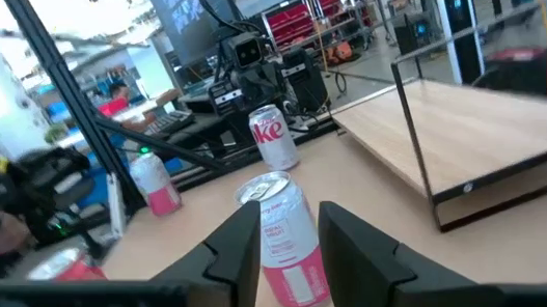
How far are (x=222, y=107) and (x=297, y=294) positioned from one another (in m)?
0.369

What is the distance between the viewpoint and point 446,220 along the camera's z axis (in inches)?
14.29

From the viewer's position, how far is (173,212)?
0.686m

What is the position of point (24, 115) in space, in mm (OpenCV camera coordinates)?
(-2559, -389, 3346)

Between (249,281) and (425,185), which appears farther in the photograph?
(425,185)

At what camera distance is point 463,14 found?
1.988 m

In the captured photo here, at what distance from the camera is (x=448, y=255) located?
1.039 ft

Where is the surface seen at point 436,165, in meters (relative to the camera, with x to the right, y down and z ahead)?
(0.184, 0.014, 0.390)

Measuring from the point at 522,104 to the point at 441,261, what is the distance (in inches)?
10.18

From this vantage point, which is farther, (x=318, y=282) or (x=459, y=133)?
(x=459, y=133)

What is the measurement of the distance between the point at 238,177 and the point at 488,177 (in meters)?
0.487

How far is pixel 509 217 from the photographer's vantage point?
0.335 m

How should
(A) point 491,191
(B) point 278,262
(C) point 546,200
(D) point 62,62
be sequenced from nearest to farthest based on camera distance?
(B) point 278,262 → (C) point 546,200 → (A) point 491,191 → (D) point 62,62

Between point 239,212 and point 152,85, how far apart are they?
15.141ft

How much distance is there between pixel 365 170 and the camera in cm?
53.6

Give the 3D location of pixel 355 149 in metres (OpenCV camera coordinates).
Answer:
(0.149, -0.006, 0.626)

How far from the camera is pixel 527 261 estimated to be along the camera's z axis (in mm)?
280

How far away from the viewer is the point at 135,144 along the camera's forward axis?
30.61 inches

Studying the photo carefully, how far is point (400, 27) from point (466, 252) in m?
4.893

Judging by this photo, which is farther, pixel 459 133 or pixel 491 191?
pixel 459 133

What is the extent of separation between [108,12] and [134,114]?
2.350 metres

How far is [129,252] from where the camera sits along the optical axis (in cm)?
59.0

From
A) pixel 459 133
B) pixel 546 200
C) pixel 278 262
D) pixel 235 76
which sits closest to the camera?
pixel 278 262
